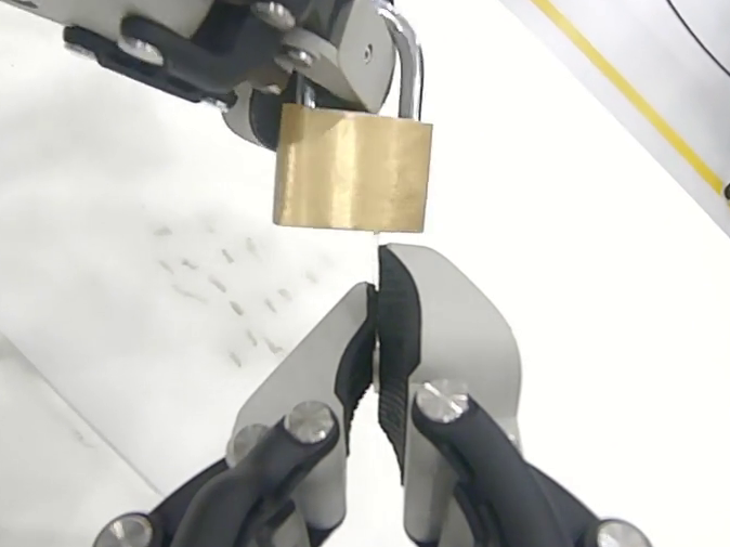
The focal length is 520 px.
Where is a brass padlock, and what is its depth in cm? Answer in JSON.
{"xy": [353, 170], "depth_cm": 14.1}
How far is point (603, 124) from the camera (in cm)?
42.9
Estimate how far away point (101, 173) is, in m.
0.239
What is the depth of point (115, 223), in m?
0.234
